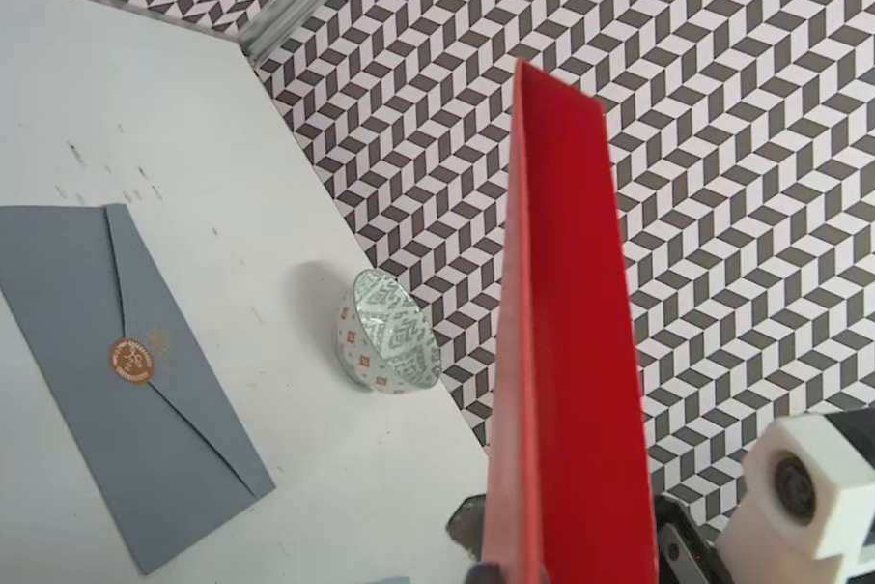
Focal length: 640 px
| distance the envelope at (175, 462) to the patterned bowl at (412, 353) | 25.7cm |
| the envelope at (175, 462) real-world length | 22.5cm |
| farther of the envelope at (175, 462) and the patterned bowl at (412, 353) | the patterned bowl |
